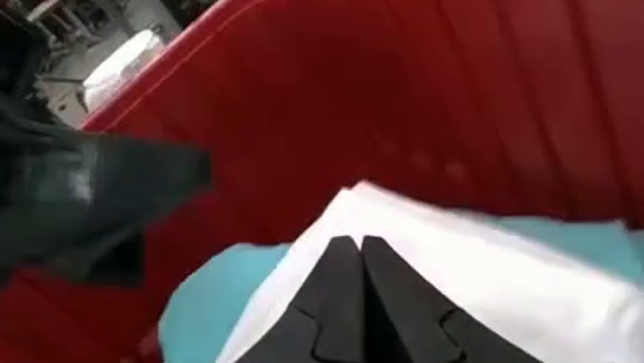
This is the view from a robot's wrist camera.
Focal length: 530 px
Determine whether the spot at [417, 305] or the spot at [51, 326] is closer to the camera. the spot at [417, 305]
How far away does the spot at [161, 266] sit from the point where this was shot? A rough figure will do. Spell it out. three hundred sixty-one millimetres
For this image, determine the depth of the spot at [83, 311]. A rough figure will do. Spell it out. three hundred thirty-one millimetres
